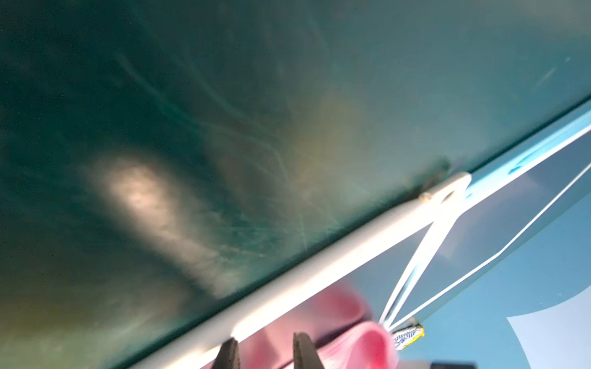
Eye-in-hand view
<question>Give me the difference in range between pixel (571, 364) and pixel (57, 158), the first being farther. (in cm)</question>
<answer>About 49.9 cm.</answer>
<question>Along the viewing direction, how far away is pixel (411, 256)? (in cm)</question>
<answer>About 15.3 cm.</answer>
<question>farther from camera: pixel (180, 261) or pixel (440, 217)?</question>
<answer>Pixel (440, 217).</answer>
